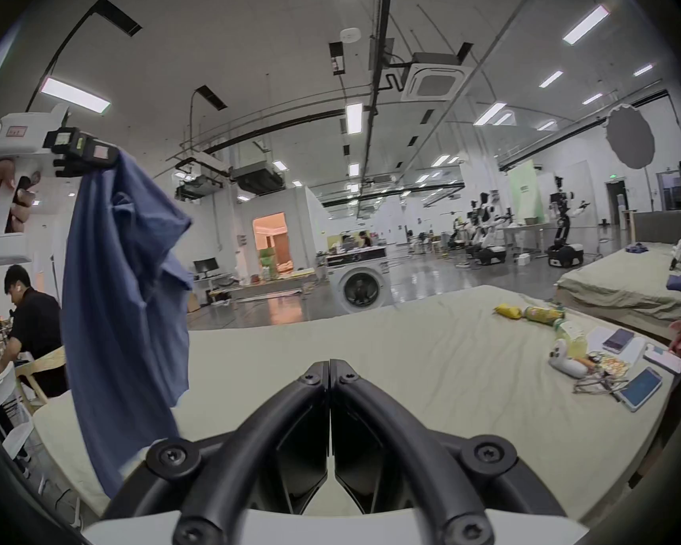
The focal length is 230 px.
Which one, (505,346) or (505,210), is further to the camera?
(505,210)

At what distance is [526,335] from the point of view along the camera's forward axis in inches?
20.94

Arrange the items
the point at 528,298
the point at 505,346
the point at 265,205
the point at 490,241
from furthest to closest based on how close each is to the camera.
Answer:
1. the point at 265,205
2. the point at 490,241
3. the point at 528,298
4. the point at 505,346

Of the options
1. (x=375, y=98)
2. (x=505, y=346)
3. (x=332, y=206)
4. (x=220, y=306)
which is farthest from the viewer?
(x=332, y=206)

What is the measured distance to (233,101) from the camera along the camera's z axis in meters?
4.37

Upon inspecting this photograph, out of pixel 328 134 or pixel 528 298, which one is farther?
pixel 328 134

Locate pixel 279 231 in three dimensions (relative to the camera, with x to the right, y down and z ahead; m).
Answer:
(-2.058, -1.378, 7.359)

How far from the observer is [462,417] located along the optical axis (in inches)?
13.54

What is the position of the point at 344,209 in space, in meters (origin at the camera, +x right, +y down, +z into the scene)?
(0.153, -2.419, 8.489)

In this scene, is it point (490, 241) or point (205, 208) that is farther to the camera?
point (205, 208)

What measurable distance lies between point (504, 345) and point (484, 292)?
1.879 ft

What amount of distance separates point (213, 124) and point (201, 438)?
7525 mm

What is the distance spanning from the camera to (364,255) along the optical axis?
2.14 metres

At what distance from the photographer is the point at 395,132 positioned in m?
7.86

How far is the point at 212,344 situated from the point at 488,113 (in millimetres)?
6325

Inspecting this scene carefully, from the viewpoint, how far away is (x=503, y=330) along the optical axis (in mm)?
610

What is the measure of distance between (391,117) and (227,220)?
21.959ft

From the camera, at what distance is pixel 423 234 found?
314.06 inches

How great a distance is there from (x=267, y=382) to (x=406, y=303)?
31.47 inches

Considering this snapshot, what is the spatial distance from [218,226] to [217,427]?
7.13m

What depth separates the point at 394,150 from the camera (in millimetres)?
8514

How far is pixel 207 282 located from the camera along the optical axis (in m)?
5.73

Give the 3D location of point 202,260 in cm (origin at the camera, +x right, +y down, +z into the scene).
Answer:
(-379.2, -30.6, 545.7)
